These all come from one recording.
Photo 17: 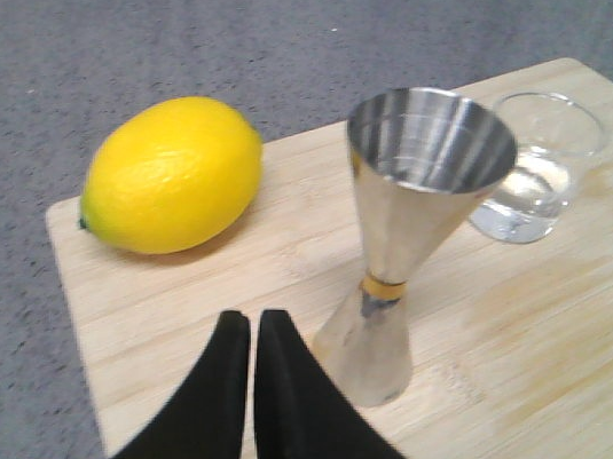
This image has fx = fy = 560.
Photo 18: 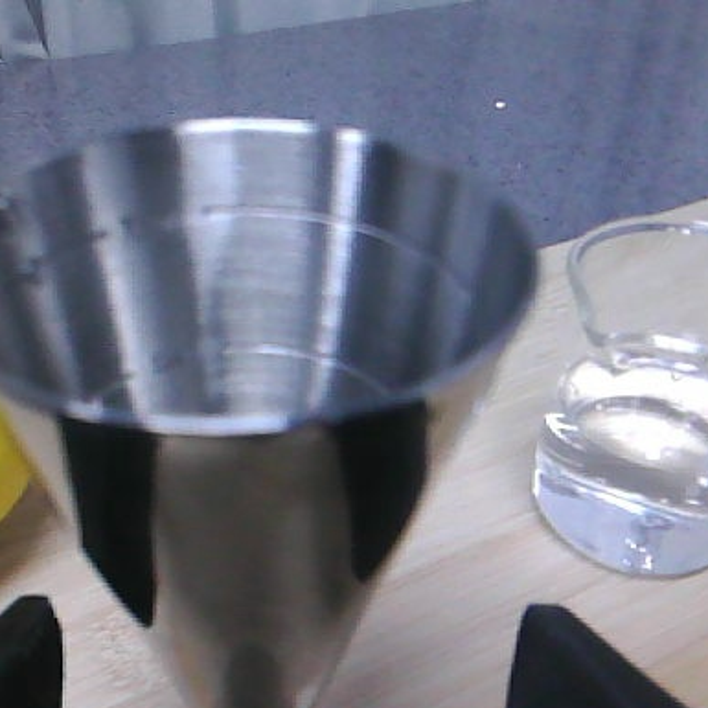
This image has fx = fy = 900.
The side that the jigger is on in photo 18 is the left.
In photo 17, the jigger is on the right.
